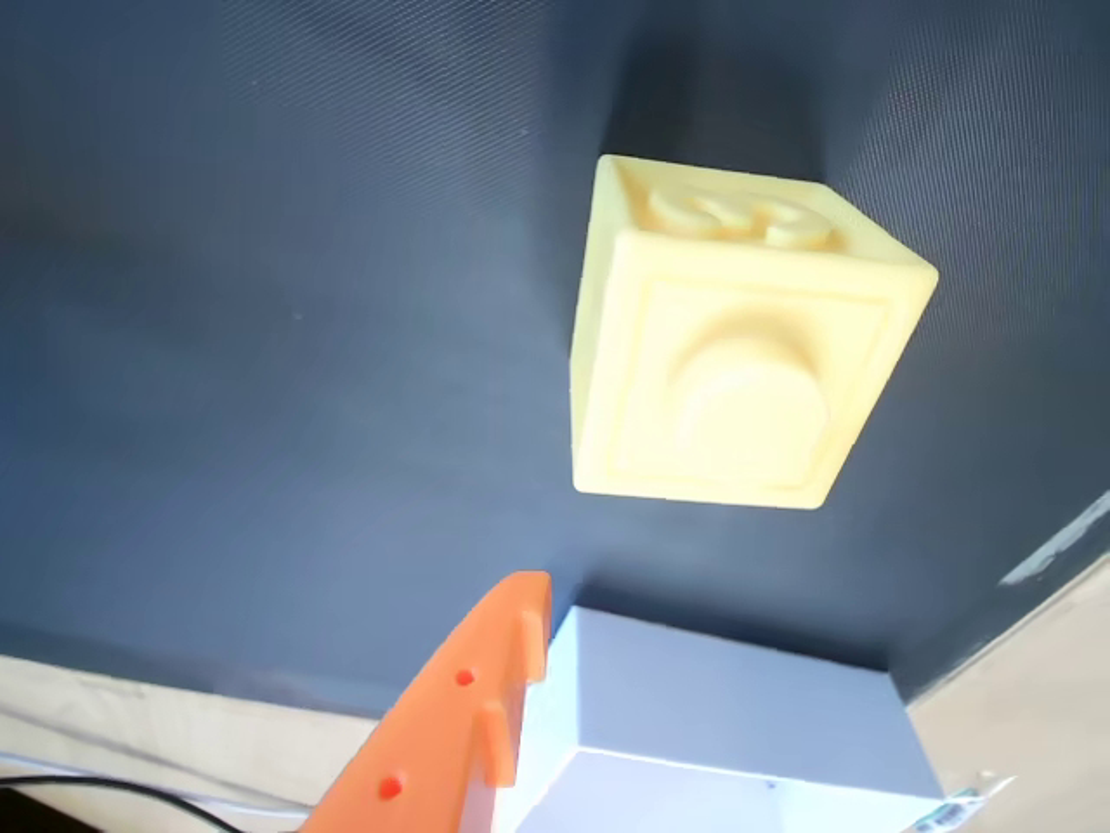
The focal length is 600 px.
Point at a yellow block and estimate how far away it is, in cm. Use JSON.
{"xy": [750, 311], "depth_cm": 9.9}
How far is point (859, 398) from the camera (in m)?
0.11
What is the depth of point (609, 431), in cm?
11.0
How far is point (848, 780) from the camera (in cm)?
21.4
